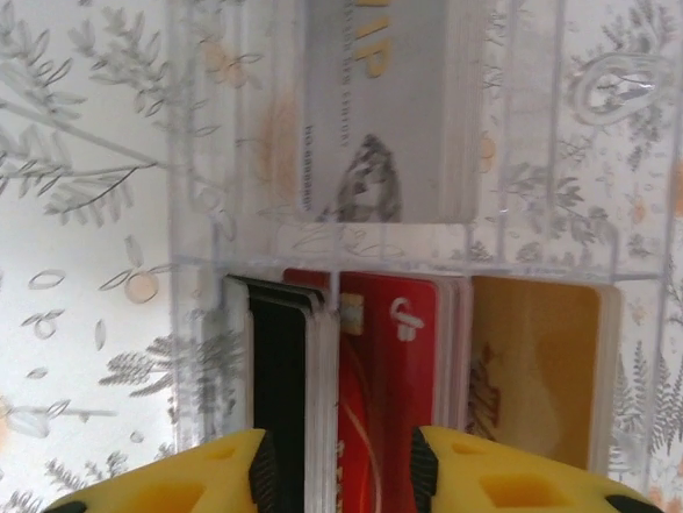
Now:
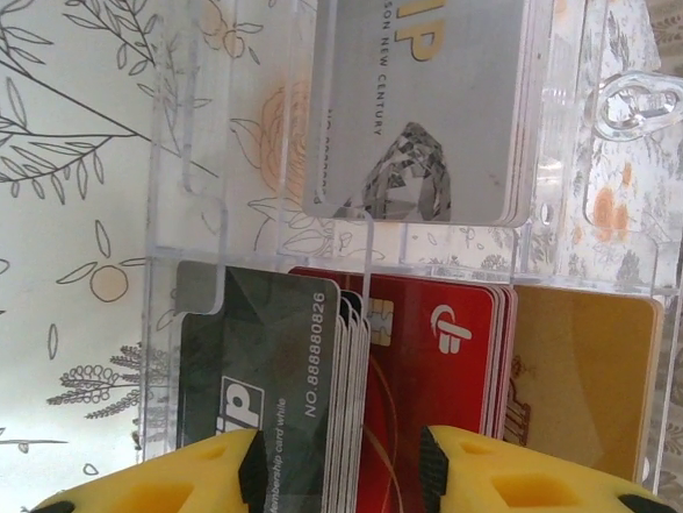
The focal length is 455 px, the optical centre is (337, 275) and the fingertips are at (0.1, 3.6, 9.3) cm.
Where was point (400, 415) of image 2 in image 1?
[373, 397]
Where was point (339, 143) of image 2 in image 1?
[317, 156]
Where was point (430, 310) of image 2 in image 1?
[390, 302]
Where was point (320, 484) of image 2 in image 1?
[302, 462]
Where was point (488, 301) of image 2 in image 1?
[433, 293]
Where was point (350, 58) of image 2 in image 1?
[320, 81]
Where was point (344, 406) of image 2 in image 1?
[317, 388]
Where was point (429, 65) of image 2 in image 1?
[380, 81]
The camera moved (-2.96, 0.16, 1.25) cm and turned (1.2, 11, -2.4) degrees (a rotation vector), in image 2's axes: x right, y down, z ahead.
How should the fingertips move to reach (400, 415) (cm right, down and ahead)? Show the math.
In image 1: (373, 397)
Lens distortion: small
Without the rotation = (373, 397) rotated by (-1.2, -11, 2.4) degrees = (280, 407)
Disparity in x = 280 - 400 = -120 px
Pixels from centre = 280 - 337 = -57 px
Depth = (focal length * move right - pixels from centre * move ahead) / disparity = (455 * (-2.96) - (-57) * 1.25) / (-120) = (-1346.8 - (-71.25)) / (-120) = -1275.55 / (-120) = 10.6 cm
Right of the camera = (x - centre x) * depth / focal length = (400 - 337) * 10.6 / 455 = 1.5 cm
Down from the camera = (y - centre y) * depth / focal length = (415 - 275) * 10.6 / 455 = 3.3 cm
Offset = (right, down, depth) - fingertips = (1.5, 3.3, 10.6) - (0.1, 3.6, 9.3) = (1.4, -0.3, 1.3) cm
Between the fingers? maybe
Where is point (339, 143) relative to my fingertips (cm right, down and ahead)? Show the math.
In image 1: (317, 156)
Lens distortion: small
Without the rotation = (317, 156) rotated by (-1.2, -11, 2.4) degrees = (233, 161)
Disparity in x = 233 - 339 = -106 px
Pixels from centre = 233 - 337 = -104 px
Depth = (focal length * move right - pixels from centre * move ahead) / disparity = (455 * (-2.96) - (-104) * 1.25) / (-106) = (-1346.8 - (-130)) / (-106) = -1216.8 / (-106) = 11.5 cm
Right of the camera = (x - centre x) * depth / focal length = (339 - 337) * 11.5 / 455 = 0.1 cm
Down from the camera = (y - centre y) * depth / focal length = (143 - 275) * 11.5 / 455 = -3.3 cm
Offset = (right, down, depth) - fingertips = (0.1, -3.3, 11.5) - (0.1, 3.6, 9.3) = (0.0, -6.9, 2.2) cm
Between the fingers? no
